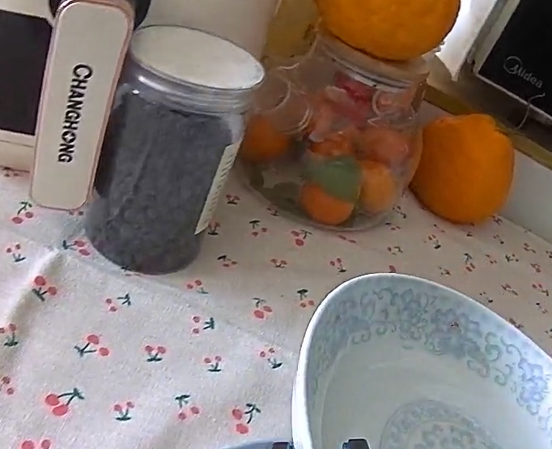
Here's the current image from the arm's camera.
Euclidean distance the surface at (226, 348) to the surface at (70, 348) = 8.1cm
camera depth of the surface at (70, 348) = 27.4cm
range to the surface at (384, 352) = 20.6cm
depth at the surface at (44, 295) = 29.0cm
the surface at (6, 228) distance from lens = 31.8cm
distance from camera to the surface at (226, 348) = 30.9cm
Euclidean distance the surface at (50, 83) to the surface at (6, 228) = 9.8cm
